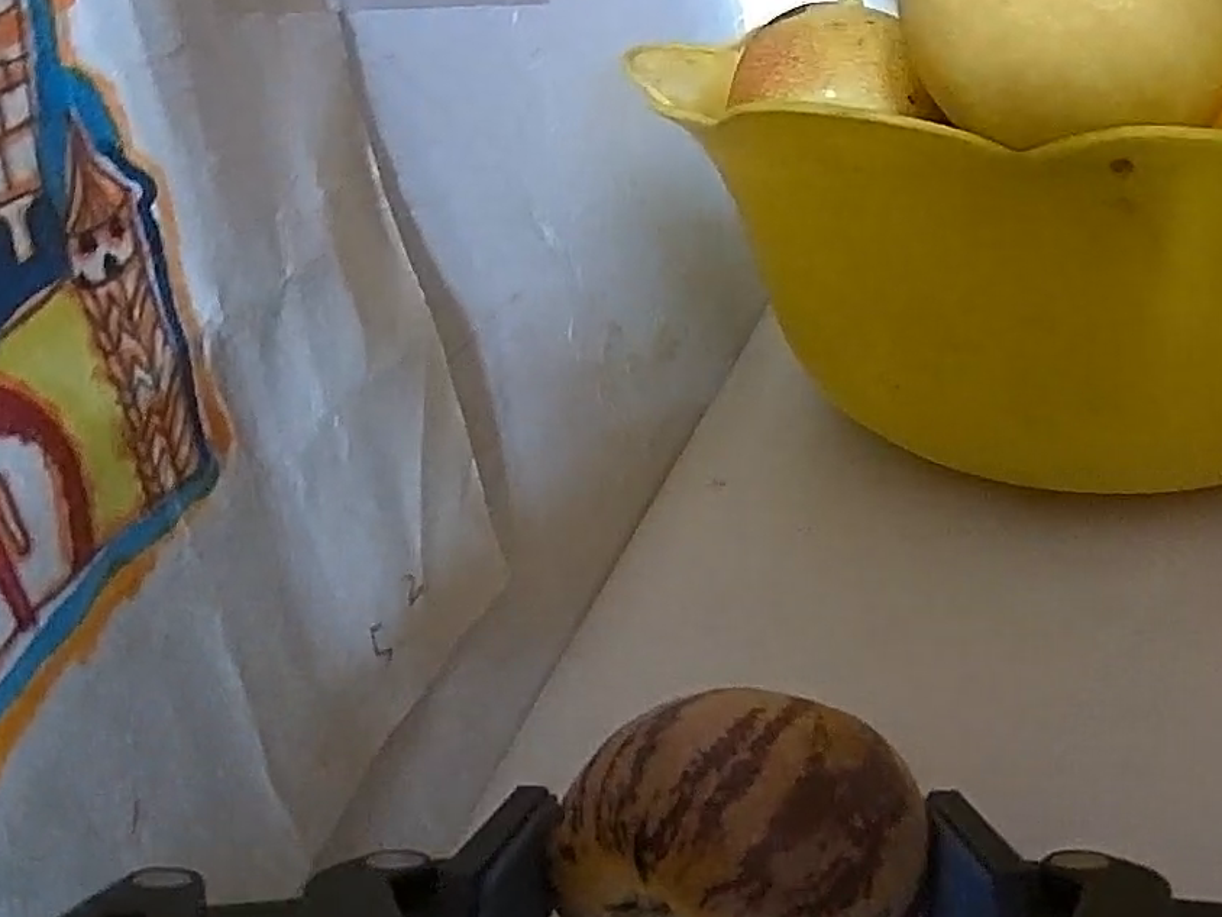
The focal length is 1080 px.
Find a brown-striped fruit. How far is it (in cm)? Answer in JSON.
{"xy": [744, 840], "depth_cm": 12.4}
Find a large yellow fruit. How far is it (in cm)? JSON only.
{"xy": [1067, 0], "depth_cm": 13.2}
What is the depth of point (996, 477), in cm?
22.5
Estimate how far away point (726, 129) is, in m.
0.190
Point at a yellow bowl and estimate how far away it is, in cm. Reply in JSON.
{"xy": [1103, 304], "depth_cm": 17.7}
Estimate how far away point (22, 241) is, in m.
0.096
